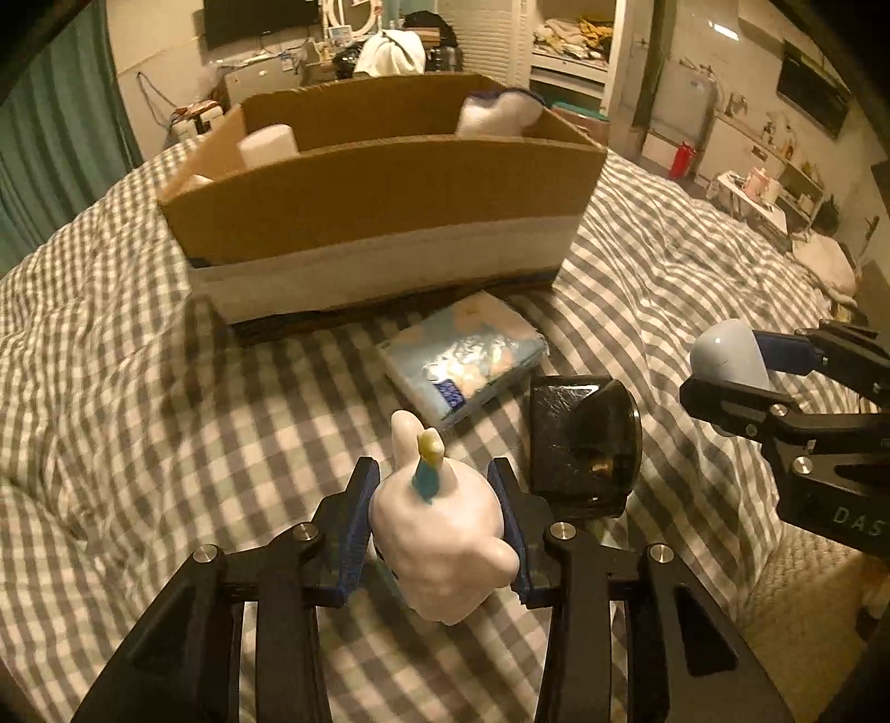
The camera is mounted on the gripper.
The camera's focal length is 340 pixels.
If a push sent the white plush toy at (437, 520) sliding toward the white cylinder at (273, 144), which direction would it head from the camera's viewpoint, left or right?

left

Which direction should the white cylinder at (273, 144) be pushed, away from the camera or toward the camera, so it ends up the same distance from the lens as the white plush toy?

toward the camera

A sideways reach starts at the white cylinder at (273, 144) and ends at the white plush toy. Which image direction is that, right or left?

right

